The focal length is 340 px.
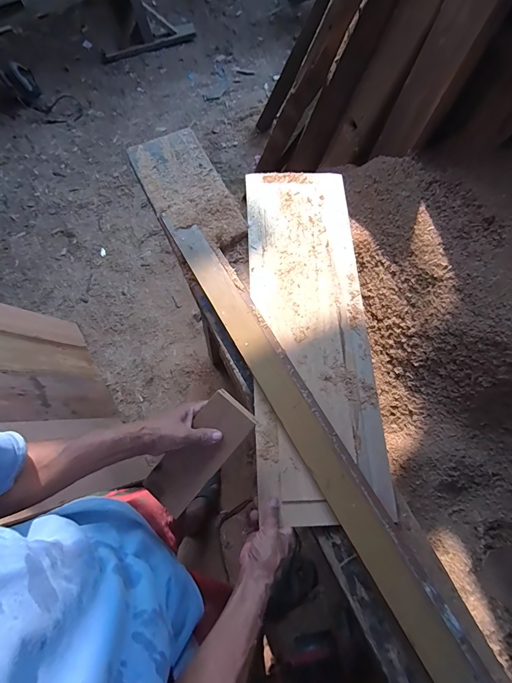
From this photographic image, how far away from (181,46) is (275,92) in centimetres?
92.9

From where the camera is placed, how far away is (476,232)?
2.689 feet

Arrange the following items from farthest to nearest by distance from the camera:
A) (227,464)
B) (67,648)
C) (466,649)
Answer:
1. (227,464)
2. (466,649)
3. (67,648)

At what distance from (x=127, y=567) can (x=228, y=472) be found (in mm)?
926

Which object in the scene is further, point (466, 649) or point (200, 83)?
point (200, 83)

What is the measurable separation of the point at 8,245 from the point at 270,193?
1556 millimetres

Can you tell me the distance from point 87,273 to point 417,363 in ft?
4.918

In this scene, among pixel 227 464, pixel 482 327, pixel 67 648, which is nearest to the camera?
pixel 67 648

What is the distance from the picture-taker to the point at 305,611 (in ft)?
3.577

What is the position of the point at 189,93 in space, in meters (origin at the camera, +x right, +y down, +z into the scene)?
(-0.404, -1.508, 2.044)

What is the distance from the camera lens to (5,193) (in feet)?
5.977

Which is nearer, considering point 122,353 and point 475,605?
point 475,605

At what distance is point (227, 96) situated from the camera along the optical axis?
2013 mm

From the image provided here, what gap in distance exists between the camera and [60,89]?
2049 millimetres

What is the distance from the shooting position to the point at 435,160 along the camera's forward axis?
2.884 feet

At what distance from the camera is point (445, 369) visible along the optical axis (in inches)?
34.13

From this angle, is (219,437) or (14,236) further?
(14,236)

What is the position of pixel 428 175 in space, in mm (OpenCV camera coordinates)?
(452, -434, 879)

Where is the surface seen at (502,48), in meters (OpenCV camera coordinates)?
(0.555, -0.660, 0.757)

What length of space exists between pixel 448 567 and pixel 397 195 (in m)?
0.999

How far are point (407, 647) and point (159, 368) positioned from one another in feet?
3.823

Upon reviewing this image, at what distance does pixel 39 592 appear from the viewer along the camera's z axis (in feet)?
0.870

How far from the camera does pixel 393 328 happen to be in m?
0.923
